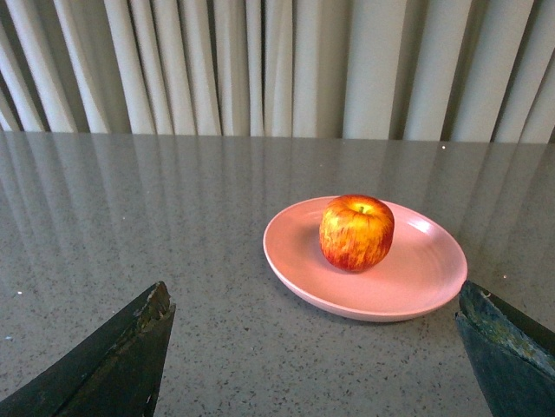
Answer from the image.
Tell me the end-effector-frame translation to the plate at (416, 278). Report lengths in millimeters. 125 millimeters to the right, 150 millimeters down and 177 millimeters forward
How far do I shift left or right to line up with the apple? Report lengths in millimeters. 62 millimeters to the right
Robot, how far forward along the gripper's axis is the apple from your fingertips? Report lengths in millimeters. 177 millimeters
